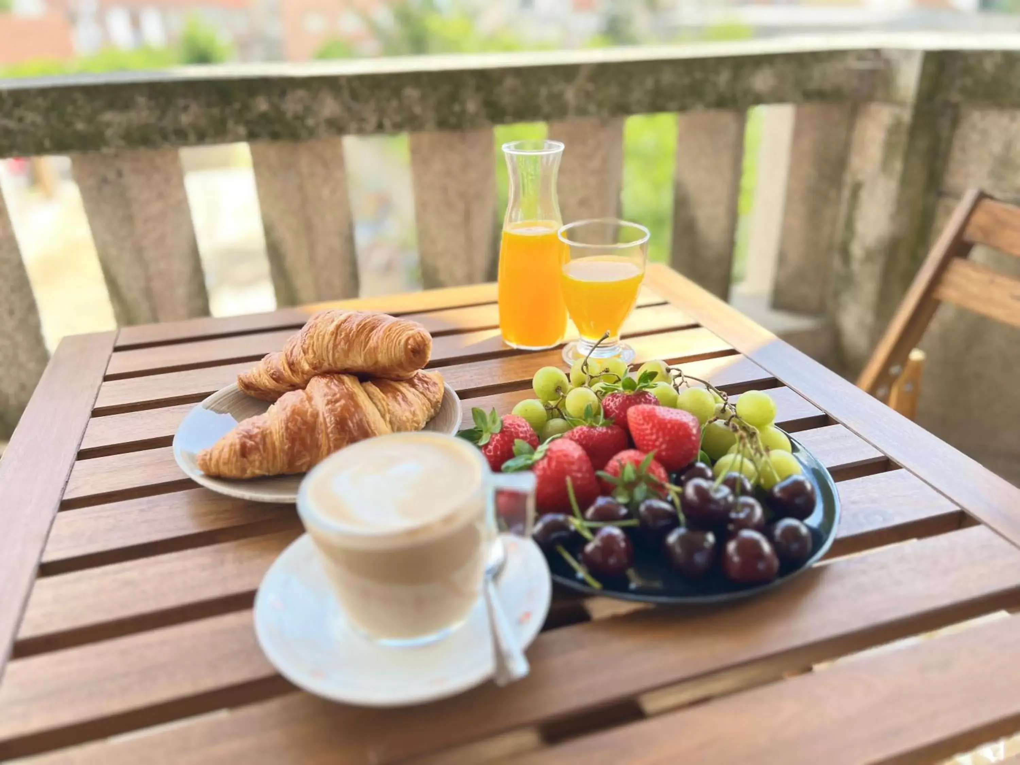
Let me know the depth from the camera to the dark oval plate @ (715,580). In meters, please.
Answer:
Roughly 0.65 meters
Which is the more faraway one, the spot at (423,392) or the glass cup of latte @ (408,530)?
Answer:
The spot at (423,392)
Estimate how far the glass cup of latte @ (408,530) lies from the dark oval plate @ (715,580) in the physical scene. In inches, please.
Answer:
Roughly 8 inches
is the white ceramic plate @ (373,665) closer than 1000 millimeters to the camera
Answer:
Yes
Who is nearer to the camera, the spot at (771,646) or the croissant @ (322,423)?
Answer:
The spot at (771,646)
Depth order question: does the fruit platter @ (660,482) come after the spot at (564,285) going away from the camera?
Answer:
No
